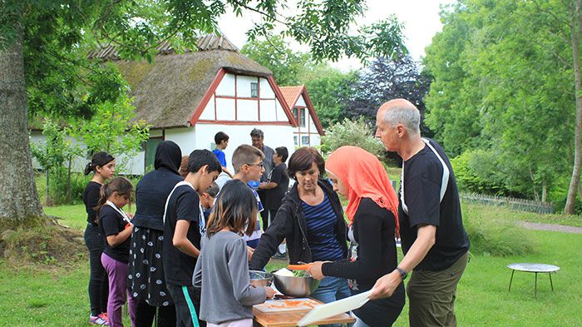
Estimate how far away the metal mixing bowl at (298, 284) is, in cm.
393.0
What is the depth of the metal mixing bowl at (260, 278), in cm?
392.2
